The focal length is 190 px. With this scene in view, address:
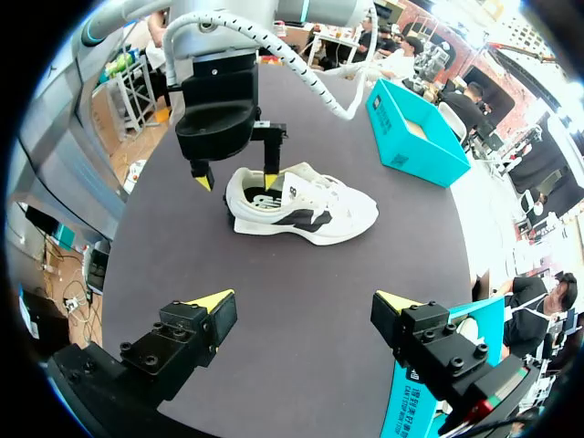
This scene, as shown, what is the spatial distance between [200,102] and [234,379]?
0.396 metres

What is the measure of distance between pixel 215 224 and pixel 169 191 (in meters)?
0.148

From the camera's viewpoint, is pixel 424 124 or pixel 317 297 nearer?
pixel 317 297

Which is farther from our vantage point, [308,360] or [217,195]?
[217,195]

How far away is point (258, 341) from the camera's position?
276 millimetres

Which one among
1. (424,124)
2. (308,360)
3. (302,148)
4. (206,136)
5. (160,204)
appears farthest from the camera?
(424,124)

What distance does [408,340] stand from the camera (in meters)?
0.062

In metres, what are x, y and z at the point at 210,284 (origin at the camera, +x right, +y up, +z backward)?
(-0.167, -0.105, -0.297)

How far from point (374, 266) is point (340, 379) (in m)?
0.241

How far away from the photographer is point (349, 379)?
0.891 feet

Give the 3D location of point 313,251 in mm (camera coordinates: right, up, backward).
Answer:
(16, -51, -362)

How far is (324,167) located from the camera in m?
0.452

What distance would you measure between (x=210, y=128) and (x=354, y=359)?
0.406 m

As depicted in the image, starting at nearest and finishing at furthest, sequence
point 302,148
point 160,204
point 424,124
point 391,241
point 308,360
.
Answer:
point 308,360
point 160,204
point 391,241
point 302,148
point 424,124

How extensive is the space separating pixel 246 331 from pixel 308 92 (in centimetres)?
75.7

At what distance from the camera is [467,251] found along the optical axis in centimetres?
46.7

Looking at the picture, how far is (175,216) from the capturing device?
0.326 m

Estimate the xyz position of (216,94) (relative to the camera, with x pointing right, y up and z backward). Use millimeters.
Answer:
(-79, 117, -130)

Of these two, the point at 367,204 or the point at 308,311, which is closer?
the point at 308,311

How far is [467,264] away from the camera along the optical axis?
1.462ft

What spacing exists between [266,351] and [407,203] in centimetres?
48.1

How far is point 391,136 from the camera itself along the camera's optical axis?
456 millimetres

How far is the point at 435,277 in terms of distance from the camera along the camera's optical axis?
1.307 ft
